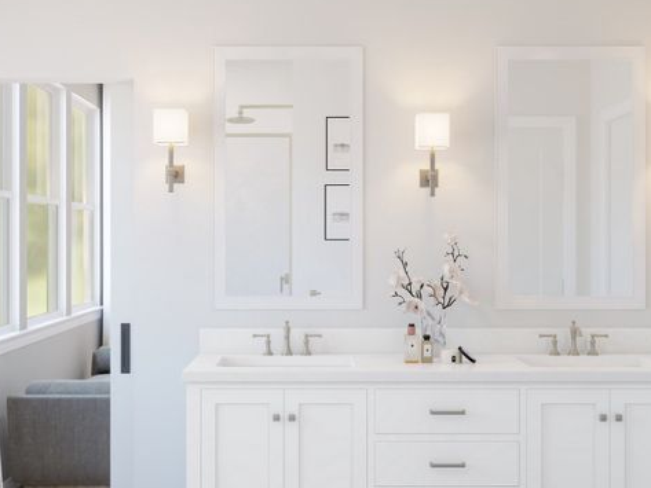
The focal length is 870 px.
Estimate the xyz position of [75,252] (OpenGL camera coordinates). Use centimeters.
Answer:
(-191, -6, -663)

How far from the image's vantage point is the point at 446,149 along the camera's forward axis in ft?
12.0

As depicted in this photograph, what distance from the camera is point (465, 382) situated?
3.21 meters

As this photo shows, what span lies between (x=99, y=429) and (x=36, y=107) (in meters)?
2.35

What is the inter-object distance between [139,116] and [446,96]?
1.30 m

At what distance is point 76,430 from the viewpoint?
465 centimetres

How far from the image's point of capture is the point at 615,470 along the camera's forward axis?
10.4 ft

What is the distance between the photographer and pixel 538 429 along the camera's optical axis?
10.5 ft

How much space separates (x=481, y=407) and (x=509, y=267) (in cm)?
73

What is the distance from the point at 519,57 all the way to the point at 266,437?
6.18ft

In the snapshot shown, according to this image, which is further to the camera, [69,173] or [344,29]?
[69,173]

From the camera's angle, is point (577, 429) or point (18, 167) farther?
point (18, 167)

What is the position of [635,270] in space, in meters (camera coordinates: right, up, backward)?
(1.30, -0.11, -3.71)

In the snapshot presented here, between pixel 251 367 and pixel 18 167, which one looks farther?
pixel 18 167

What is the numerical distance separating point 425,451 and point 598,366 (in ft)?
2.46

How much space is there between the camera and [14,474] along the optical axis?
4.75 meters

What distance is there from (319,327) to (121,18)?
1.56m

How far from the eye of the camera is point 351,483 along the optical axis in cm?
318

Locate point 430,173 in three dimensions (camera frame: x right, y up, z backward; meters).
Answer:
(0.43, 0.29, -3.62)

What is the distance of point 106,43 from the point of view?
12.1 ft

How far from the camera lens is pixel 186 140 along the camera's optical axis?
3.55 meters
